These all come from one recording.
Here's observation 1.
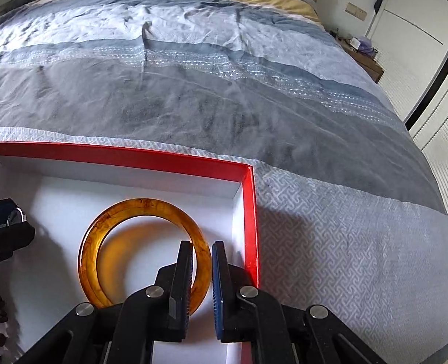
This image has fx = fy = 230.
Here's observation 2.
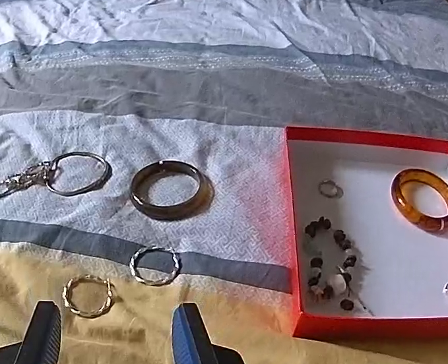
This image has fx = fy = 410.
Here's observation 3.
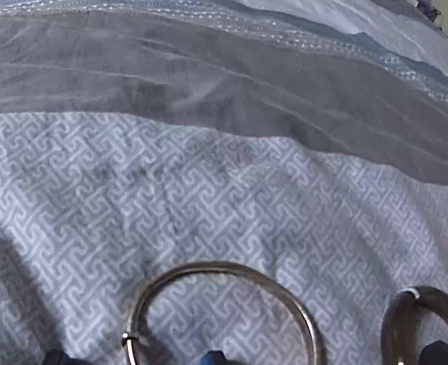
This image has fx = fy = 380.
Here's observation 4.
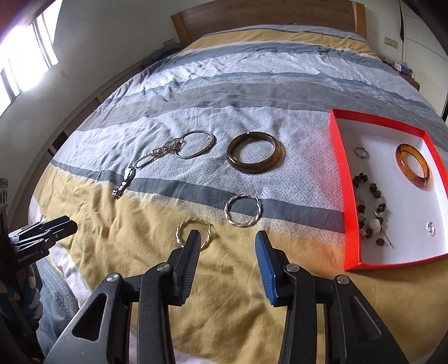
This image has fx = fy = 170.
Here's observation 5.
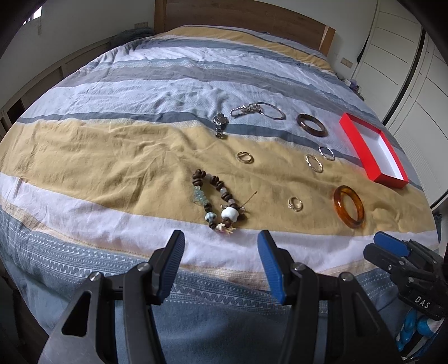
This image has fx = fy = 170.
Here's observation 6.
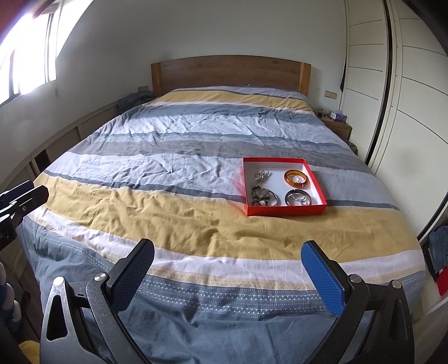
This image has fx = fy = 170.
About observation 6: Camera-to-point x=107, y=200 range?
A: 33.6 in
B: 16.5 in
B
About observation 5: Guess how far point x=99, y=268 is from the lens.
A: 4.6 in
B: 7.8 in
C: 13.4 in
A
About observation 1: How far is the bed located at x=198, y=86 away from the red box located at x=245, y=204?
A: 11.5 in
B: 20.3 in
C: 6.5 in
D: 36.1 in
C
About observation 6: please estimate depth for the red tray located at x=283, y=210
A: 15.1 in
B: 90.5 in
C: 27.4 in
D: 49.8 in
A
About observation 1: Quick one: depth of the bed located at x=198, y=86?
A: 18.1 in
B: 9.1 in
B
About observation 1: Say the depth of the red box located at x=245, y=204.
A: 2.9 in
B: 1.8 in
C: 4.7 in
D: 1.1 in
C
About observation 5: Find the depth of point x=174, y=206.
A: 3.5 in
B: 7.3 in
B
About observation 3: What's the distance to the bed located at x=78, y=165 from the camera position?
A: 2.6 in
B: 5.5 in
B
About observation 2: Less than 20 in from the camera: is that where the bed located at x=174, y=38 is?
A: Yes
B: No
B
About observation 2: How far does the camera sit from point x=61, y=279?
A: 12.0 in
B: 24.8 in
A
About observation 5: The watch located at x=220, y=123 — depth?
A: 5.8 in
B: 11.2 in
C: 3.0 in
B
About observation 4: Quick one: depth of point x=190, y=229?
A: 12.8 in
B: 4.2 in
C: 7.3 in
C
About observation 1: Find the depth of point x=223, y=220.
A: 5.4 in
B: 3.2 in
A
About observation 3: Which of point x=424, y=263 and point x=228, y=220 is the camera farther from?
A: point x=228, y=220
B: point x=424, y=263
B
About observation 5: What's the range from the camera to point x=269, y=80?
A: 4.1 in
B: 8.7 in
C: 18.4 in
C
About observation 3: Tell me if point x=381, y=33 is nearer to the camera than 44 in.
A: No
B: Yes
B
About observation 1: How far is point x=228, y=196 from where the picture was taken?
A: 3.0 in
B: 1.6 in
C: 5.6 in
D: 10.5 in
C
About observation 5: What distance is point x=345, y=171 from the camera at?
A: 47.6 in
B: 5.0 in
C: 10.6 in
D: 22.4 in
C
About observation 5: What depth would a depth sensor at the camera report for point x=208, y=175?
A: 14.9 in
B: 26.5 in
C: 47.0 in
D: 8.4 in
D
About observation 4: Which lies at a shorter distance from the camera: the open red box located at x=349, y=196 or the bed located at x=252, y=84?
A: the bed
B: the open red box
B
